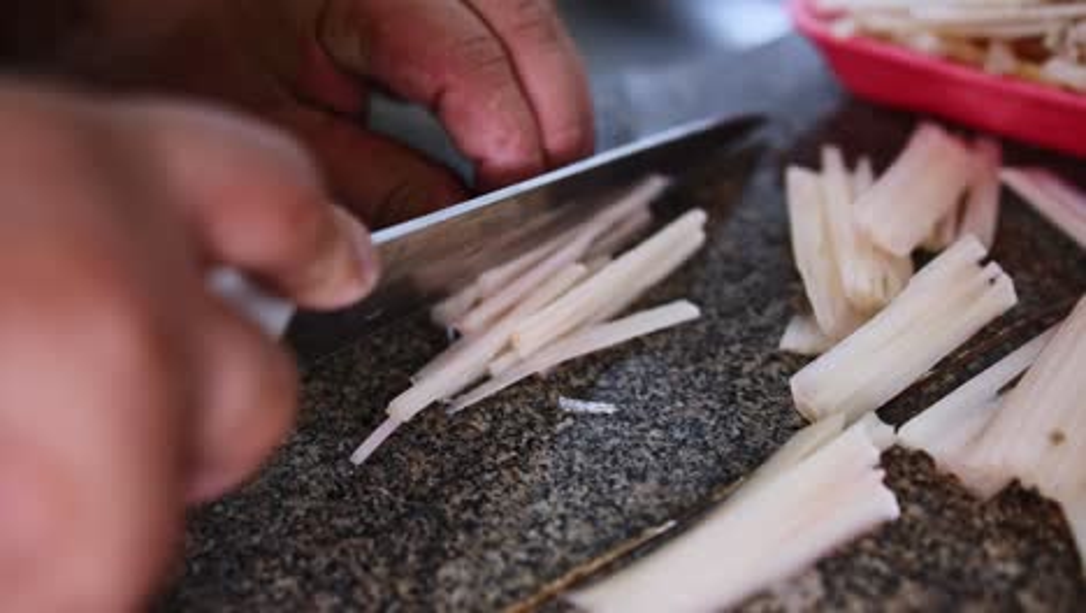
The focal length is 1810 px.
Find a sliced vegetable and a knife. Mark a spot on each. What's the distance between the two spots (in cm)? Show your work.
Sliced vegetable: pixel (583, 347), depth ~ 48.3 cm
Knife: pixel (490, 233), depth ~ 49.0 cm
Gap across the image ~ 4.0 cm
Depth gap = 49.0 - 48.3 = 0.7 cm
Total distance = sqrt(gap across the image**2 + depth gap**2) = sqrt(4.0**2 + 0.7**2) = 4.1 cm
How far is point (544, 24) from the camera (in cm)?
51.5
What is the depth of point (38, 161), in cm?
30.3
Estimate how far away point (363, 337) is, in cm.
48.9
